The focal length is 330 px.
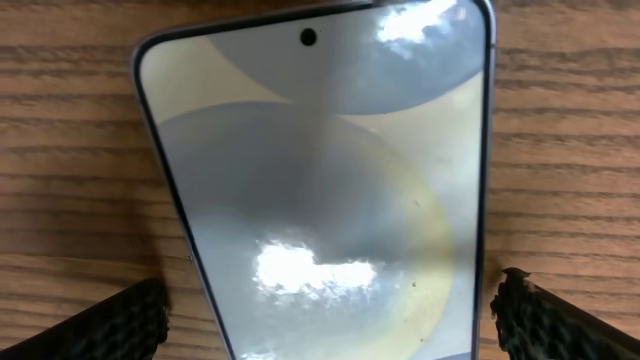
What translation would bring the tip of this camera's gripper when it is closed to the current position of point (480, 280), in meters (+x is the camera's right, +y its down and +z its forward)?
(0.049, -0.004, 0.002)

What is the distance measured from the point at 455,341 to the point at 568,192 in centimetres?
5.5

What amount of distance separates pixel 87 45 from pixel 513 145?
4.13 inches

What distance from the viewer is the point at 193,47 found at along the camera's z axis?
0.225 feet

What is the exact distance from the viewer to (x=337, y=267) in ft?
0.292

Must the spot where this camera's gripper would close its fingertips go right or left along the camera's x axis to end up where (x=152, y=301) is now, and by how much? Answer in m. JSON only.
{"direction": "left", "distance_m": 0.044}

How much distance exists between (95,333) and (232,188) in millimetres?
41

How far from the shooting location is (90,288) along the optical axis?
0.094 m

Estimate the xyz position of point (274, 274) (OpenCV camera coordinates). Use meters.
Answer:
(-0.013, 0.026, 0.090)

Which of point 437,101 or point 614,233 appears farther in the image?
point 614,233

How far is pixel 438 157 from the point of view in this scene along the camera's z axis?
3.08 inches

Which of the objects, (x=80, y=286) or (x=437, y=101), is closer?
(x=437, y=101)

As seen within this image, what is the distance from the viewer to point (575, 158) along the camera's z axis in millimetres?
87

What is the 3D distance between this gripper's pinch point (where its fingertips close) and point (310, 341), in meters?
0.016

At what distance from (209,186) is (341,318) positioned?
0.176 ft

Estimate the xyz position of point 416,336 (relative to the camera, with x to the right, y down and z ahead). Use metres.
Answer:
(0.029, 0.047, 0.098)

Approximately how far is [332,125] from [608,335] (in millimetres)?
71

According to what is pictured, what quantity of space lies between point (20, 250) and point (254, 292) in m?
0.065

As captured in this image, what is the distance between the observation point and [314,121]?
0.245 feet

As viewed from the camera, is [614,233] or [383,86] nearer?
[383,86]

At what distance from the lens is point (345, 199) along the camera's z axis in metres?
0.082

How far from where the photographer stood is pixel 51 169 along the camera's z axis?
8.1 centimetres

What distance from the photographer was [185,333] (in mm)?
102

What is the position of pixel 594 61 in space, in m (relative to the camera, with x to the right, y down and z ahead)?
(0.066, -0.029, 0.078)
